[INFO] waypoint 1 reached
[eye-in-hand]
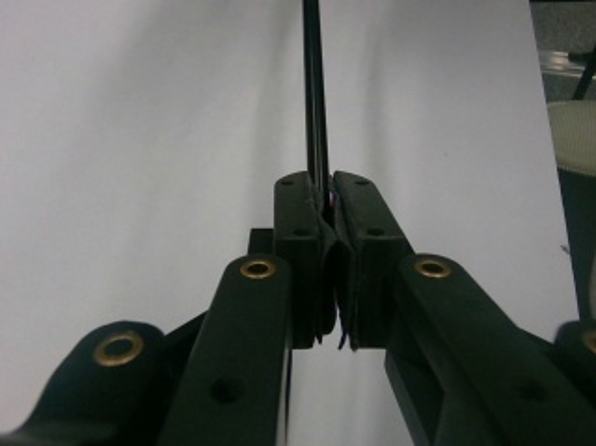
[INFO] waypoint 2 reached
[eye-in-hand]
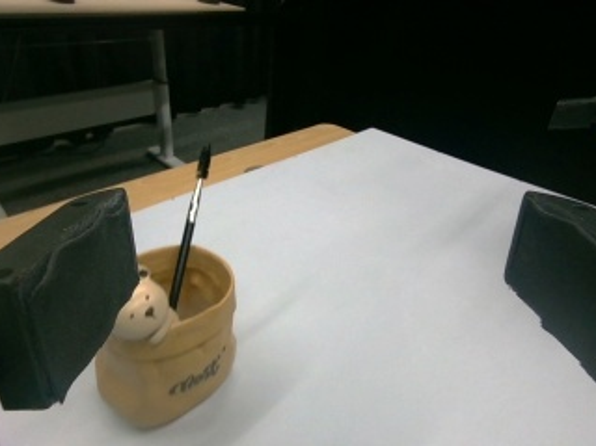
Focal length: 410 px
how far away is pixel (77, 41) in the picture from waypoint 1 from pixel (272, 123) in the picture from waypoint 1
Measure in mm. 134
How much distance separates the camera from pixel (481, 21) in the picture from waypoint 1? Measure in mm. 230
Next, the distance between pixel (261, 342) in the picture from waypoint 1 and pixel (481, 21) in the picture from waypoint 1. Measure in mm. 242
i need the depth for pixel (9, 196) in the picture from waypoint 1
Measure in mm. 173
